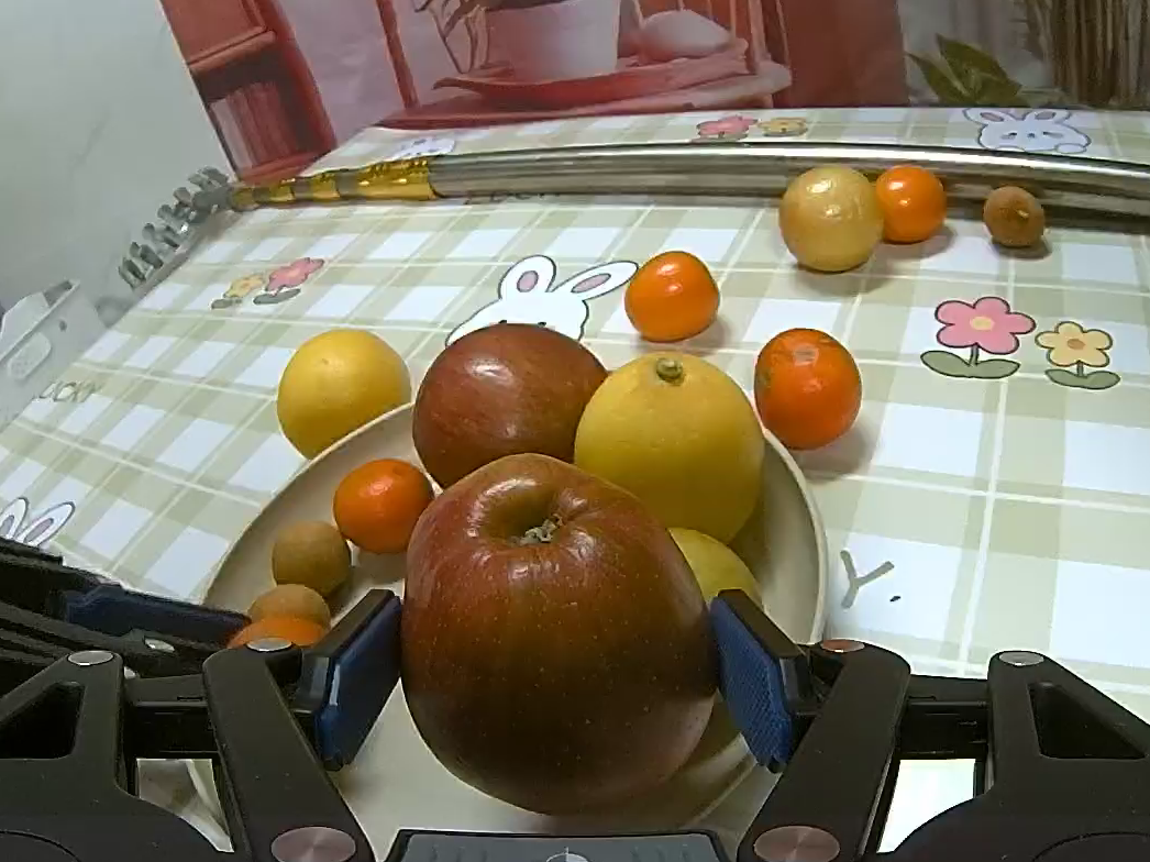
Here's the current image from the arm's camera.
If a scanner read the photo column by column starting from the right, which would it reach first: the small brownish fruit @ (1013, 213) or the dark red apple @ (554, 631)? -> the small brownish fruit
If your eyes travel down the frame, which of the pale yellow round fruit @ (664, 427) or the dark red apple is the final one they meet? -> the dark red apple
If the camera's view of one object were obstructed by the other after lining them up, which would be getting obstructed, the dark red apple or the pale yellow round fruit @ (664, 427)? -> the pale yellow round fruit
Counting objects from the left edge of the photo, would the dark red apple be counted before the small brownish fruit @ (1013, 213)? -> yes
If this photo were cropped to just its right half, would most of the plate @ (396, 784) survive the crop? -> no
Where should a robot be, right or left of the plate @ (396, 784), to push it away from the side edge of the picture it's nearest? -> left
